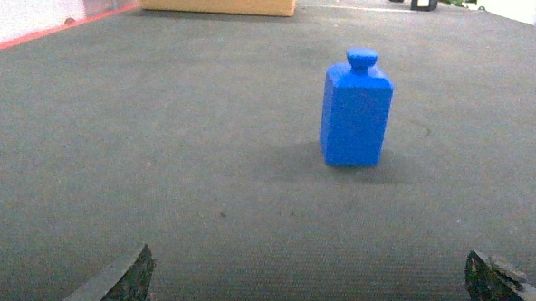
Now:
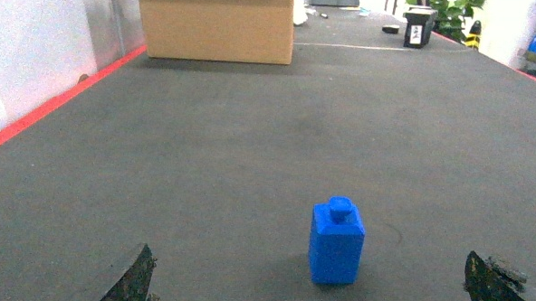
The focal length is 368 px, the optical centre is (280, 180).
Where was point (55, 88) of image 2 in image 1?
[36, 22]
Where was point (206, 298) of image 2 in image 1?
[194, 175]
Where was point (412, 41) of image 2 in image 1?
[420, 3]
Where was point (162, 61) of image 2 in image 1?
[156, 12]
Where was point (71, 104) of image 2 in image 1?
[53, 36]
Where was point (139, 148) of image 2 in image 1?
[124, 65]
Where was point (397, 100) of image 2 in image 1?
[409, 40]
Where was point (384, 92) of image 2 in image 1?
[394, 35]
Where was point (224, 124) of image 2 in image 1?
[221, 51]
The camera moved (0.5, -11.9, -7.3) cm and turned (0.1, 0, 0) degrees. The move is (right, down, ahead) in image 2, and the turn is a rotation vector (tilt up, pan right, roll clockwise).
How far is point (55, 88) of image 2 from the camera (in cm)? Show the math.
Same point in image 1: (36, 22)
Lens distortion: small
Without the rotation = (36, 22) rotated by (-0.1, 0, 0) degrees = (36, 23)
Disparity in y = 23 - 88 = -65 px
Pixels from centre = 23 - 180 = -157 px
Depth = (focal length × move down - pixels from centre × move ahead) / disparity = (368 × (-11.9) - (-157) × (-7.3)) / (-65) = (-4379.2 - 1146.1) / (-65) = -5525.3 / (-65) = 85.0 cm
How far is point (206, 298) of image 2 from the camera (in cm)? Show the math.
Same point in image 1: (194, 175)
Lens distortion: small
Without the rotation = (194, 175) rotated by (-0.1, 0, 0) degrees = (194, 176)
Disparity in y = 176 - 298 = -122 px
Pixels from centre = 176 - 180 = -4 px
Depth = (focal length × move down - pixels from centre × move ahead) / disparity = (368 × (-11.9) - (-4) × (-7.3)) / (-122) = (-4379.2 - 29.2) / (-122) = -4408.4 / (-122) = 36.1 cm
